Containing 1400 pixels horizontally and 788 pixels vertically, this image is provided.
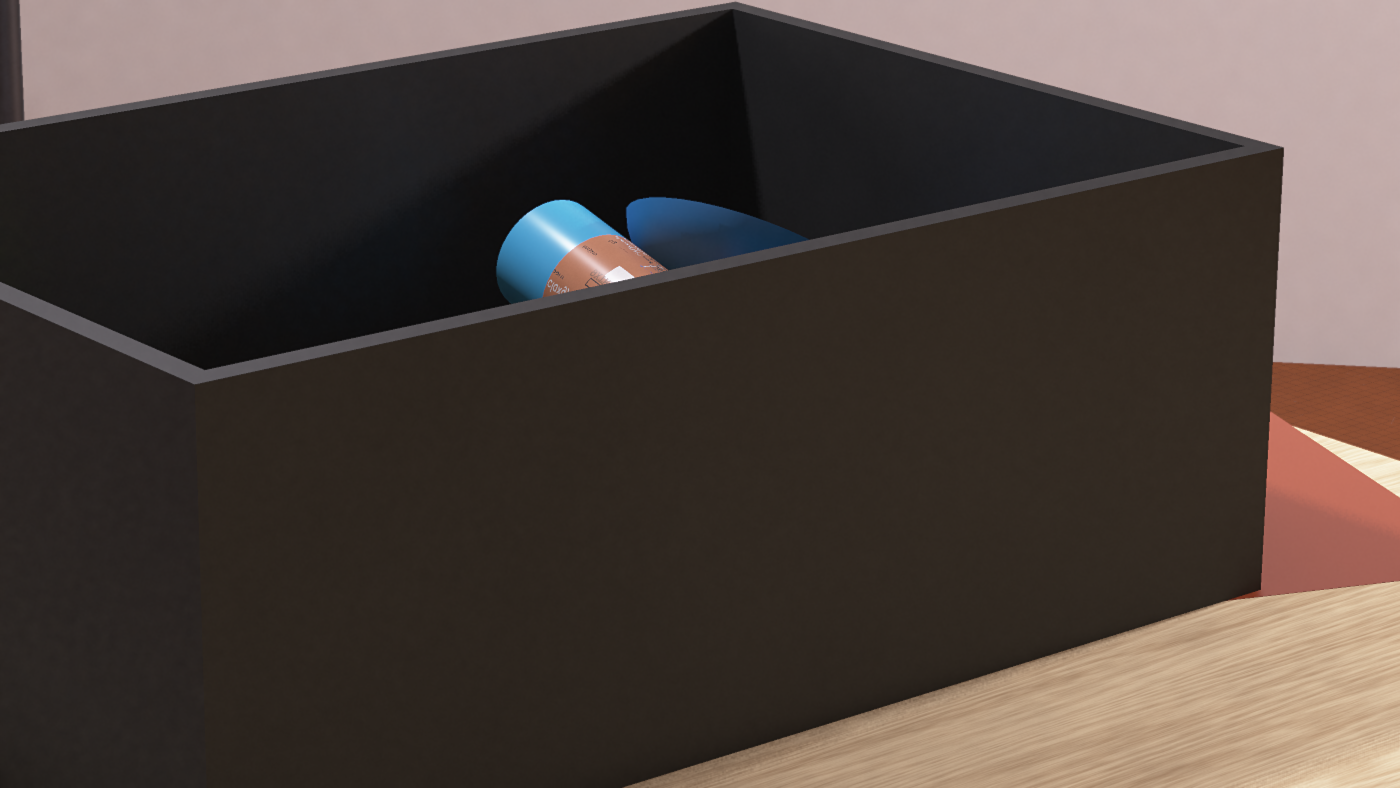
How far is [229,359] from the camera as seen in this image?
2.058 meters

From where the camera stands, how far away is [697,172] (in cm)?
222.5

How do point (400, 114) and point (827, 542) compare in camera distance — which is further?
point (400, 114)

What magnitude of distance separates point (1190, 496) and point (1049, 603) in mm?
96

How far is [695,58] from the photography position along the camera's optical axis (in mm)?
2204

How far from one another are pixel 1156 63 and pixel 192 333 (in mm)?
3404

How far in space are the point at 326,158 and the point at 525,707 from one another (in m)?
0.442

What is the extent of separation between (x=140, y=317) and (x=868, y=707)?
1.395 ft

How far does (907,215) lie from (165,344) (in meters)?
0.388

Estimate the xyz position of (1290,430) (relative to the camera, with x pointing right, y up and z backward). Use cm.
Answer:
(31.9, -2.0, -223.9)

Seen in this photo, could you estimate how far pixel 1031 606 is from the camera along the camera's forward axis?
6.236 ft

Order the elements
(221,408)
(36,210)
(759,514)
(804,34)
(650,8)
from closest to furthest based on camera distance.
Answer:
(221,408) → (759,514) → (36,210) → (804,34) → (650,8)

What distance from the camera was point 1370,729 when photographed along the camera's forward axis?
6.018 feet

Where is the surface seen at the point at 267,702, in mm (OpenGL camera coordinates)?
(-170, -121, -1631)

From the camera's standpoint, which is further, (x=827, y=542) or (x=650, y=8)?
(x=650, y=8)

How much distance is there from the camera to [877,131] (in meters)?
2.139

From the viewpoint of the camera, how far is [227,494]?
159.4cm

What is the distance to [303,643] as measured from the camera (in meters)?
1.635

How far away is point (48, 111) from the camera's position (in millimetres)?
5540

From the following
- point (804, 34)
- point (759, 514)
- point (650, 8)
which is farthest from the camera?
point (650, 8)

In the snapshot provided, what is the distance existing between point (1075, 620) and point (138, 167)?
0.499 m

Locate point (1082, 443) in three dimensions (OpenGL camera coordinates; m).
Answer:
(0.175, -0.023, -1.896)
